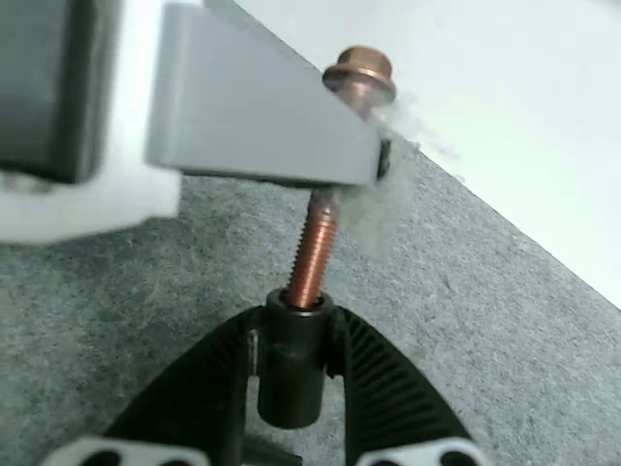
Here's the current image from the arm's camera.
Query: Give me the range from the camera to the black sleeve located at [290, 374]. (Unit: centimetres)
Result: 11.6 cm
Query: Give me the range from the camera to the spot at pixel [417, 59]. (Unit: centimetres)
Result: 47.1 cm
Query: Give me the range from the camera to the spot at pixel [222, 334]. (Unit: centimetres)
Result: 10.9 cm
